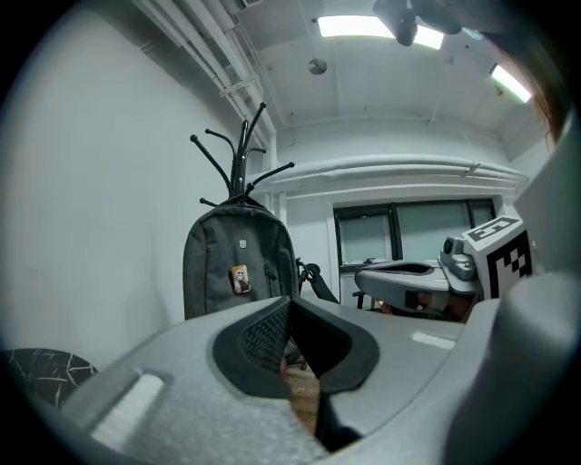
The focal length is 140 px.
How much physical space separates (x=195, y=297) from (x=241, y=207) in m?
0.252

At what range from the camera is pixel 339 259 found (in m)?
1.872

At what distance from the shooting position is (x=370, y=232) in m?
1.874

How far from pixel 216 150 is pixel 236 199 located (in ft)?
4.323

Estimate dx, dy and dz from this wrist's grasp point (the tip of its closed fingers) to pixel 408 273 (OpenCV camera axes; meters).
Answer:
(0.130, -0.004, 0.015)

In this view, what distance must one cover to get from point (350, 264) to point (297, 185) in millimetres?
1324

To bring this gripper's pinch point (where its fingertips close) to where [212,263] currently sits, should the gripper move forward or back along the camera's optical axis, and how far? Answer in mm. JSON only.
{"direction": "forward", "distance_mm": 190}

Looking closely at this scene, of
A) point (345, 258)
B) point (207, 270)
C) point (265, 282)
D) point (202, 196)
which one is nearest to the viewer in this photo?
point (207, 270)

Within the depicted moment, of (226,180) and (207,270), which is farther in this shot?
(226,180)

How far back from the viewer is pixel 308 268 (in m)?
1.209

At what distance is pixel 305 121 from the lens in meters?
1.822

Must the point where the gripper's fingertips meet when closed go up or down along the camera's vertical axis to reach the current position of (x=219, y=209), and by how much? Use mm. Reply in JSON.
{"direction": "up", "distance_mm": 109}

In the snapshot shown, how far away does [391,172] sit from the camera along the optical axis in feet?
4.079

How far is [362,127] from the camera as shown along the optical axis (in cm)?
159.3

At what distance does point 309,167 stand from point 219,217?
4.030 feet

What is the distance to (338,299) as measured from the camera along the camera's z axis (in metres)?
1.605

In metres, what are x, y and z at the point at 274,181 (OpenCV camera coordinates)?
(-0.172, -0.574, 1.516)

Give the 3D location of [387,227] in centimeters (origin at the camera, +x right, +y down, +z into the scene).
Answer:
(147.6, -5.3, 181.7)

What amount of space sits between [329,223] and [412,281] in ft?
5.466

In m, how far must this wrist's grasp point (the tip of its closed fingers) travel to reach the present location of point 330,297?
1.377

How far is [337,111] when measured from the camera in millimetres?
1666

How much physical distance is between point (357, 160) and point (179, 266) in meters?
1.786

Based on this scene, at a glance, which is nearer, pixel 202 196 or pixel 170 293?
pixel 170 293

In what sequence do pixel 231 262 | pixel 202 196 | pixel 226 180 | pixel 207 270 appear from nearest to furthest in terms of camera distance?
pixel 207 270 → pixel 231 262 → pixel 226 180 → pixel 202 196

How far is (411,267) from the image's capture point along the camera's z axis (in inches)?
5.53

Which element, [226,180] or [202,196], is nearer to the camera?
[226,180]

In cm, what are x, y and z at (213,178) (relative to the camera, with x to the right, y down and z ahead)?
(-75.3, -52.3, 121.2)
